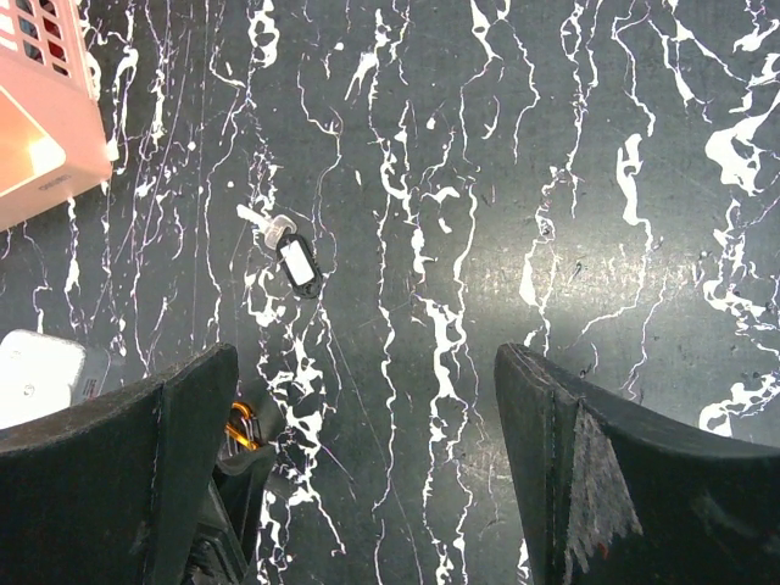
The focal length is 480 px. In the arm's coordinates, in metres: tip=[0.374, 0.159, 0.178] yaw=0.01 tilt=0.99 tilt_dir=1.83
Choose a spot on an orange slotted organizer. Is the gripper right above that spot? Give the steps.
Orange slotted organizer: at (53, 139)
Spot straight below the gripper: (460, 339)
Offset right in the picture ≈ -0.286 m
Offset up in the picture ≈ 0.144 m
Picture right, in the arm's axes = (cos(yaw), sin(yaw)) = (cos(0.01), sin(0.01)) = (1.000, 0.010)
Picture up, in the arm's axes = (-sin(yaw), cos(yaw)) = (-0.010, 1.000)
Move = offset right × picture right + offset up × picture up = -0.286 × (1.000, 0.010) + 0.144 × (-0.010, 1.000) = (-0.287, 0.141) m
New position = tip + move = (0.374, 0.159) + (-0.287, 0.141) = (0.087, 0.300) m
Length of the move = √((-0.287)² + 0.141²) = 0.320 m
Lined up (within 0.02 m)? 0.320 ≥ 0.02, so no
